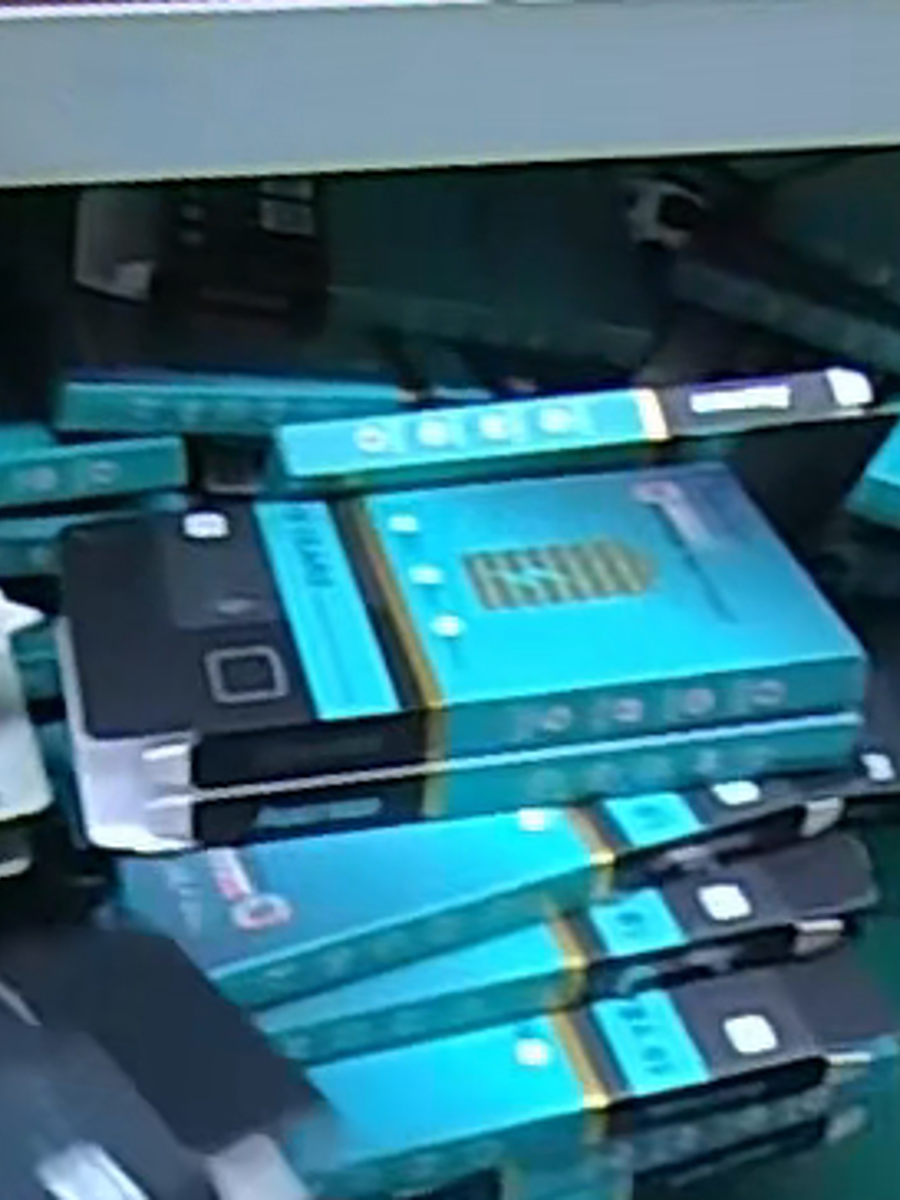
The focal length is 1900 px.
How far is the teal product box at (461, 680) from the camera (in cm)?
39.1
